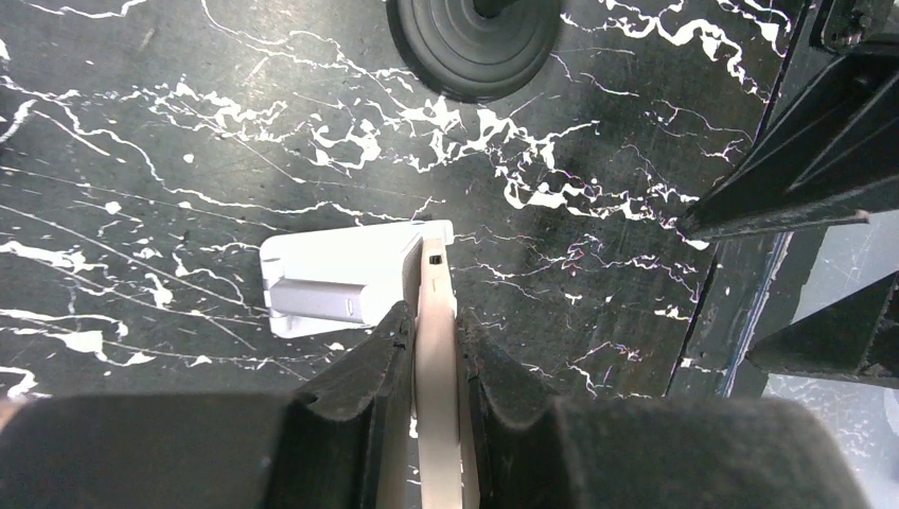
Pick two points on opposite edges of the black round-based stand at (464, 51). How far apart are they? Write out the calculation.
Real span ≈ 9.7 cm
Edges: (400, 51), (549, 51)
Apparent span = 549 − 400 = 149 px
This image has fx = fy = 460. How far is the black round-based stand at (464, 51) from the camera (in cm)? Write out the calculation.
Distance = focal length × real span / apparent span = 460 × 9.7 / 149 = 29.9 cm
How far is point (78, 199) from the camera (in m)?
0.247
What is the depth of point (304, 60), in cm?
26.7
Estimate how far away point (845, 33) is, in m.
0.386
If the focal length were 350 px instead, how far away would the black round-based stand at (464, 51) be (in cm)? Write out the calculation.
Distance = focal length × real span / apparent span = 350 × 9.7 / 149 = 22.8 cm
